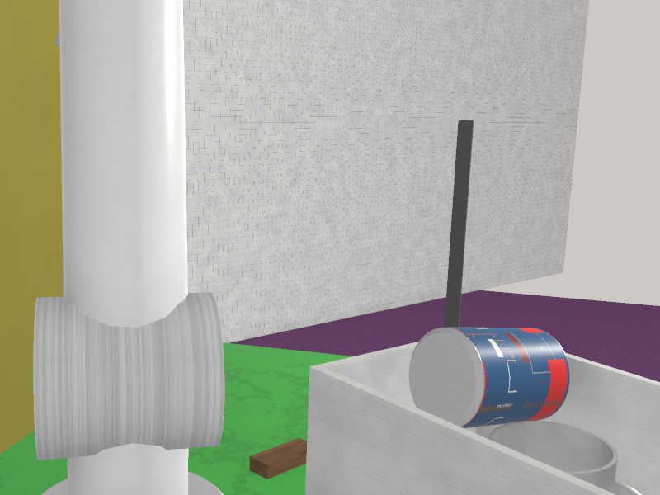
Q: Is the spot at pixel (223, 224) or the block at (279, 459) the nearer one?
A: block at (279, 459)
Q: What's the z-distance of the spot at pixel (242, 304) from the camera? Answer in centimeters. Number only.
A: 403.8
Q: which of the can at (488, 374) and the spot at pixel (444, 124) does the camera see from farther away
A: spot at pixel (444, 124)
Q: What's the depth of the spot at pixel (62, 421) in this frame? Answer in centimeters. Number only.
A: 52.3
Q: Tell me how far into the scene the spot at pixel (171, 302) sits, measured from the camera. Answer in centimeters. Number only.
A: 56.0
